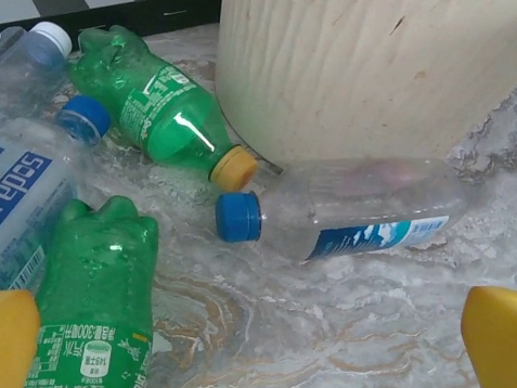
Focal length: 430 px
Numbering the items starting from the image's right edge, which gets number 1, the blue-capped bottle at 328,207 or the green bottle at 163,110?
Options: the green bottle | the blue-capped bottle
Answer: the blue-capped bottle
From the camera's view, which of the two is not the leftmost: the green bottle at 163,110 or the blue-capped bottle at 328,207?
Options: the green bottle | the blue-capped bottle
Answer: the blue-capped bottle
